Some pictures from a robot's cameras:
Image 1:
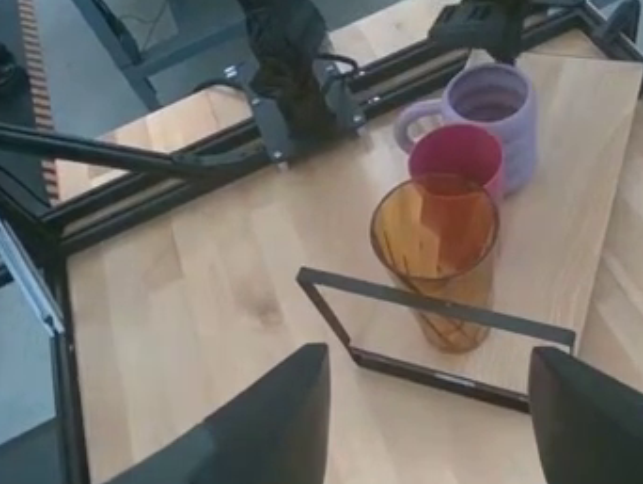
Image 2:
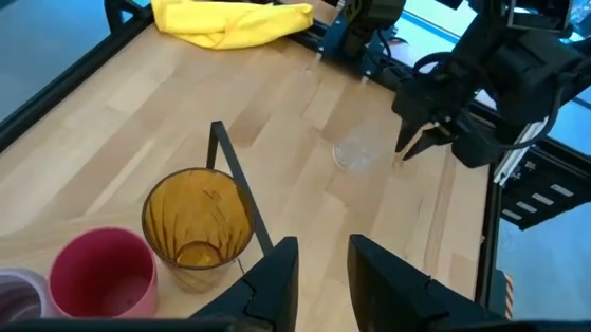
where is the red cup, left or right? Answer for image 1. Right.
